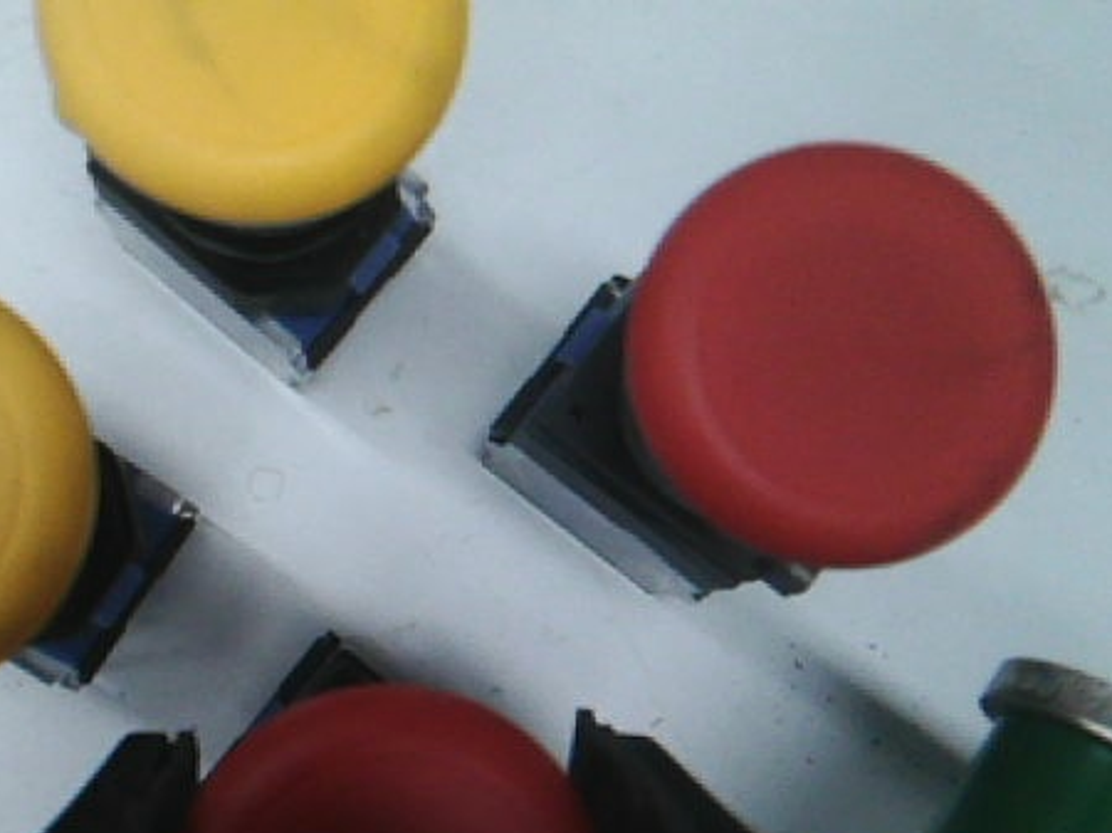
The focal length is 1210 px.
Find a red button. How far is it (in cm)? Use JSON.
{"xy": [846, 344], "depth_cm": 10.8}
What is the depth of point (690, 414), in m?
0.107
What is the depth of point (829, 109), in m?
0.188
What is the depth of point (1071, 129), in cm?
19.1
